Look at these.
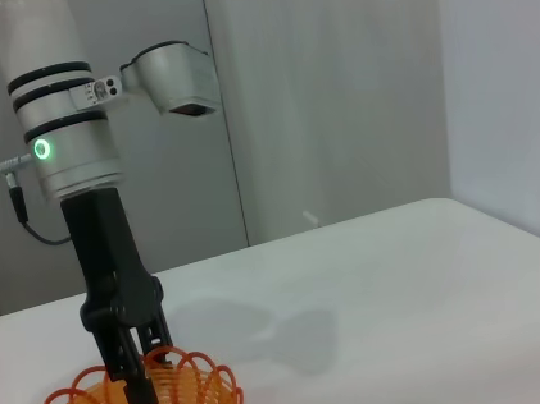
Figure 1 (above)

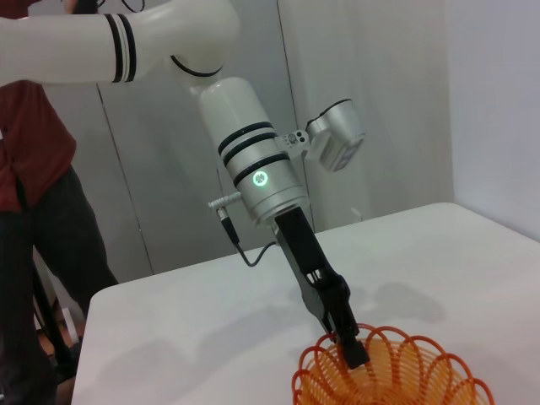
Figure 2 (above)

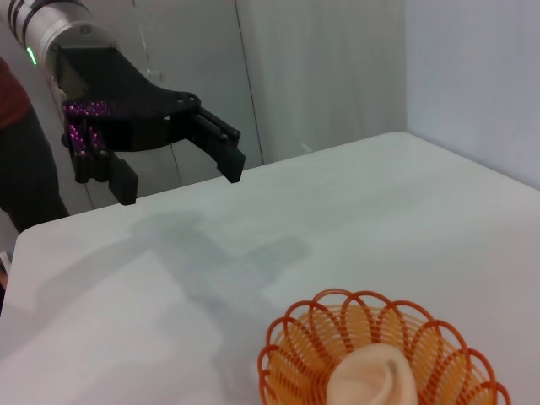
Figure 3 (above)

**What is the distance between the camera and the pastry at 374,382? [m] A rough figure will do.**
0.3 m

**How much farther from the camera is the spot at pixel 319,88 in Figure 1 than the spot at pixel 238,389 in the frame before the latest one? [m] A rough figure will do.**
0.9 m

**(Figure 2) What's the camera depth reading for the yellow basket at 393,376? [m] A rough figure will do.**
0.4 m

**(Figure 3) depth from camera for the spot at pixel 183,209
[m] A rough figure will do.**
0.7 m

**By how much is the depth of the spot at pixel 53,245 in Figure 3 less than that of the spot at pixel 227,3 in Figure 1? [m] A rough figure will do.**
1.1 m

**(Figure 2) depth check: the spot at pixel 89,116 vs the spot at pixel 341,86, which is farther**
The spot at pixel 89,116

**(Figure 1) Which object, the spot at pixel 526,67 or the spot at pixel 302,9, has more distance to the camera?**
The spot at pixel 302,9

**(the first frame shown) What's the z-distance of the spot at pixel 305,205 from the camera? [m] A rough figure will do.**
1.6 m

